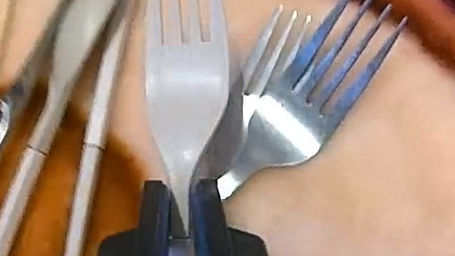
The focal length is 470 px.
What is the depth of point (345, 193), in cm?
13.5
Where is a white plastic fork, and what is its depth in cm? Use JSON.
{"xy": [184, 59], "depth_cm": 14.9}
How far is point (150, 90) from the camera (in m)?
0.146
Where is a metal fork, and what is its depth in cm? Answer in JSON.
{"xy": [290, 122], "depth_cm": 14.8}
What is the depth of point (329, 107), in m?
0.147
